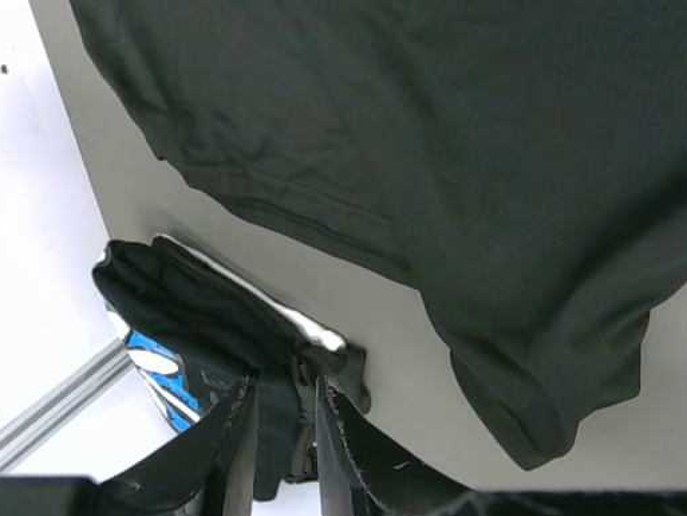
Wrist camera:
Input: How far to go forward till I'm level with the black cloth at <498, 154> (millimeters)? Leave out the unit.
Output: 116
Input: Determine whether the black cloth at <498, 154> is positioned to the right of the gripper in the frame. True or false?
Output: true
